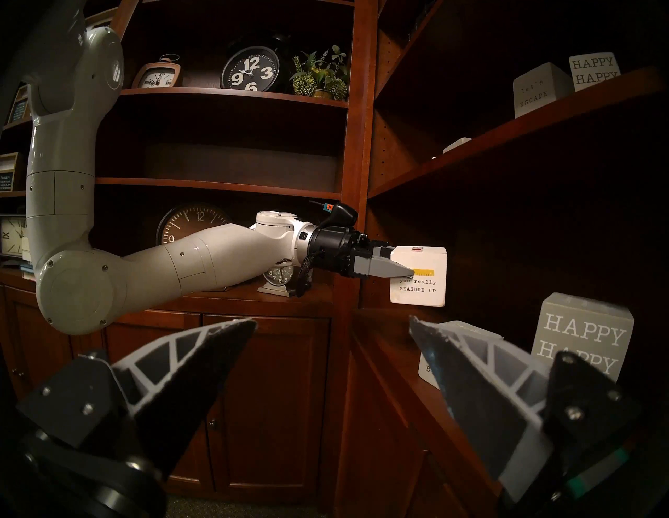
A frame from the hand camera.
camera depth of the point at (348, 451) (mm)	595
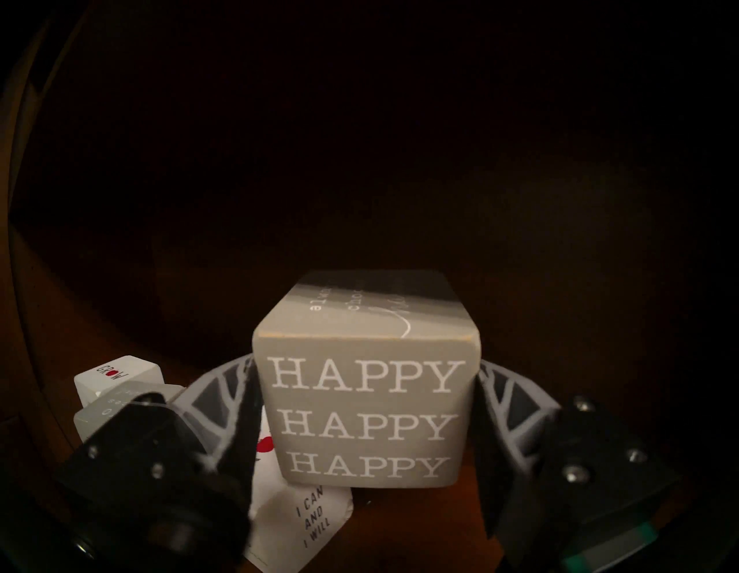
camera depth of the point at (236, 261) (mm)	426
